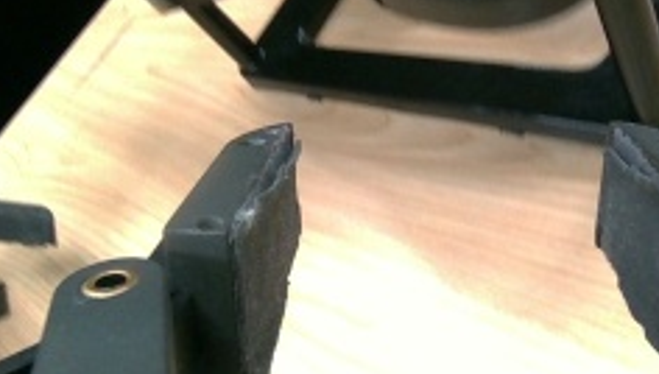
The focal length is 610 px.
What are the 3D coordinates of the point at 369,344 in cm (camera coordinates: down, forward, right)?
(6.3, 25.0, 1.7)

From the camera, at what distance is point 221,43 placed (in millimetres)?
365

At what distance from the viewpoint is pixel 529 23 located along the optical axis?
0.167 m

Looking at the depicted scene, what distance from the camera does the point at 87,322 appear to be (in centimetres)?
6.7

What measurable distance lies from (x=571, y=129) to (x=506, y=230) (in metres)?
0.048

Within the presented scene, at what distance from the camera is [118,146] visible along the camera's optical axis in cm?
45.2

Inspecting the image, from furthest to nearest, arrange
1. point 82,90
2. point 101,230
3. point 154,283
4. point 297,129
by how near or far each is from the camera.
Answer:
point 82,90 → point 101,230 → point 297,129 → point 154,283

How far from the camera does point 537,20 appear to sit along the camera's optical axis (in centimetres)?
16.5

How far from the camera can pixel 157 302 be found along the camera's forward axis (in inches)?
2.71

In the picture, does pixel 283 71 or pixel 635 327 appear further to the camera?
pixel 283 71

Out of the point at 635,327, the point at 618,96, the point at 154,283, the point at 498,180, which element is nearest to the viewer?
the point at 154,283

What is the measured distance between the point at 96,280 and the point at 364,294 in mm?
198

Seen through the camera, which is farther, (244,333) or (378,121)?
(378,121)

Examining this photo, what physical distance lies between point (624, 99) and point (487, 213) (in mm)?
71

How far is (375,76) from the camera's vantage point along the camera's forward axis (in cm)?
31.1

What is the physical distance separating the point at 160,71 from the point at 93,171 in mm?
89

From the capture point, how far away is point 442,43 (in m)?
0.311

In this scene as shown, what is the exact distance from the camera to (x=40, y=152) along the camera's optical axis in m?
0.520

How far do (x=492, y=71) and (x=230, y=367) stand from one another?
0.220m

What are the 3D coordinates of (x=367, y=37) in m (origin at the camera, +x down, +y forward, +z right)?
(-0.088, 0.350, 0.022)

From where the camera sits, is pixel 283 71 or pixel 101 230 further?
pixel 101 230

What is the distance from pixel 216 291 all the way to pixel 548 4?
13.0 centimetres

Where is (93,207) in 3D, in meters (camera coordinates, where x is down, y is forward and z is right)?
(0.013, 0.428, -0.156)
